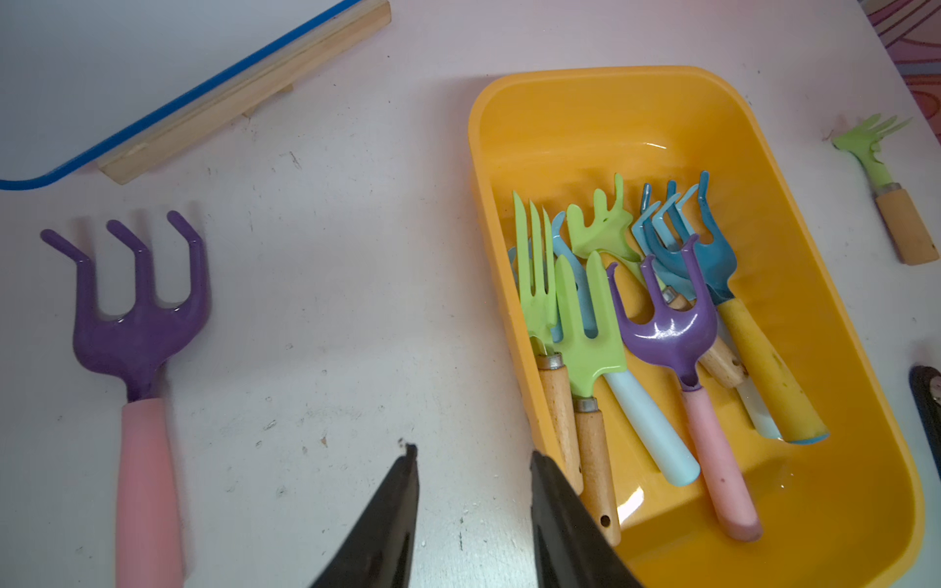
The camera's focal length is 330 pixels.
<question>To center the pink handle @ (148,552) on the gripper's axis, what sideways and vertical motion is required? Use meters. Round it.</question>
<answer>Left: 0.17 meters, down: 0.10 meters</answer>
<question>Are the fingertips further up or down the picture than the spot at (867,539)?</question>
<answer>Up</answer>
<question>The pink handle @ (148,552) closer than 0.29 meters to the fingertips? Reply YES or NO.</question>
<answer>YES</answer>
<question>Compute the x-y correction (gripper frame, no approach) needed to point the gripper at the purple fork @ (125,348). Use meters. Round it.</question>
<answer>Left: 0.21 meters, down: 0.03 meters</answer>
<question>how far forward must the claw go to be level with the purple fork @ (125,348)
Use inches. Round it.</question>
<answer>About 4 inches</answer>
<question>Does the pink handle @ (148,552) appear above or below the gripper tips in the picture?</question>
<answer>Below</answer>
